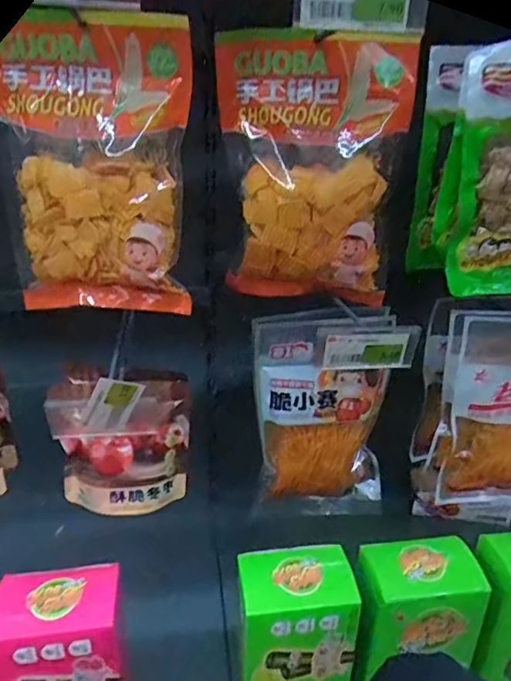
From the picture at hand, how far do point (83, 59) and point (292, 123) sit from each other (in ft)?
0.643

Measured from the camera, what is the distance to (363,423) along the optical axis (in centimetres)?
64.8

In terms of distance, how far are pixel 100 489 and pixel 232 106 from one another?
0.432 metres

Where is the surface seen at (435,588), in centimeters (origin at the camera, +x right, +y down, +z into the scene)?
(18.9, 26.1, 55.0)

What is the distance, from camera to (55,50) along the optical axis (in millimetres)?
451

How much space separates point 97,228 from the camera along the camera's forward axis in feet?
1.614

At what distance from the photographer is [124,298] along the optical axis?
0.532 meters

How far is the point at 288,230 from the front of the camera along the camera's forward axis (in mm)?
537

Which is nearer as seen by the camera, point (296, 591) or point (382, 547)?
point (296, 591)

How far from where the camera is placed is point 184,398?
60.1cm

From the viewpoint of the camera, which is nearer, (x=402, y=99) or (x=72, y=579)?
(x=402, y=99)

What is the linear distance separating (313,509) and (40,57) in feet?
1.933

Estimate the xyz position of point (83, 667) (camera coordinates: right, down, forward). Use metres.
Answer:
(-0.170, 0.323, 0.517)

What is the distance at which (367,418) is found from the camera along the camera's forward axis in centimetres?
64.8

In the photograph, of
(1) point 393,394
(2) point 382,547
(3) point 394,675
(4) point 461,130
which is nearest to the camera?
(3) point 394,675

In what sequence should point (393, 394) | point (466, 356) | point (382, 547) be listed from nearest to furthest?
point (382, 547) < point (466, 356) < point (393, 394)

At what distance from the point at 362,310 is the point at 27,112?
392mm

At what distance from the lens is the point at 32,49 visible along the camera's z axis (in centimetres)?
45.3

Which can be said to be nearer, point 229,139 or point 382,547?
point 229,139

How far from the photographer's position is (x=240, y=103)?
510 mm

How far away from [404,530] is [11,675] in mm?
699

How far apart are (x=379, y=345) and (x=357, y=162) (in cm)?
18.0

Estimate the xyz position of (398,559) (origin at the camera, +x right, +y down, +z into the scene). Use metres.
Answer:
(0.159, 0.242, 0.580)
